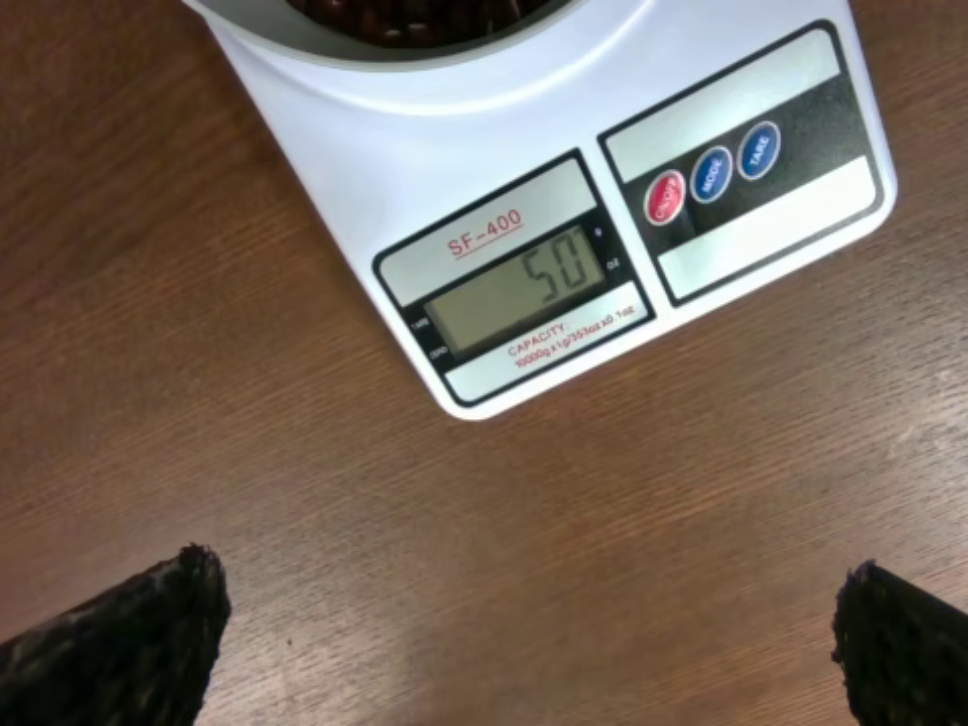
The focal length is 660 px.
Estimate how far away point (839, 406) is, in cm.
22.4
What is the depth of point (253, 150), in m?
0.20
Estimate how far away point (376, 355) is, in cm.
22.2
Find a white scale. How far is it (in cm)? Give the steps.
Position in the image: (575, 178)
Endpoints: (319, 209), (890, 209)
Apparent size = 890 - 319 = 571 px
True size ≈ 16.5 cm
Depth = focal length * true size / apparent size = 660 * 16.5 / 571 = 19.1 cm
